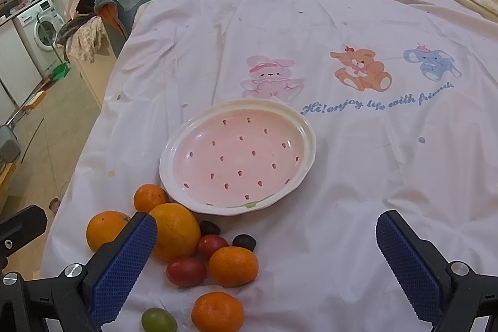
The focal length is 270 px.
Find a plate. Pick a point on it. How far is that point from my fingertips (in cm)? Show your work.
Where the fingertips would meet: at (269, 211), depth ≈ 12.9 cm
Plate: at (238, 157), depth ≈ 35.5 cm
Ahead = object depth - fingertip depth = 35.5 - 12.9 = 22.6 cm
Right of the fingertips ≈ -4.0 cm
Down from the fingertips ≈ -1.0 cm
Straight-line distance = √(ahead² + right² + down²) = √(22.6² + (-4.0)² + (-1.0)²) = 23.0 cm
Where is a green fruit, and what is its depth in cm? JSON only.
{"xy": [159, 323], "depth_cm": 17.3}
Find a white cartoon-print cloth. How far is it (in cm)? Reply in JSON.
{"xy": [439, 116], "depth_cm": 33.3}
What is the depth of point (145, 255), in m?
0.094
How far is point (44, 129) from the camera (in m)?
1.377
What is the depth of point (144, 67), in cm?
51.2
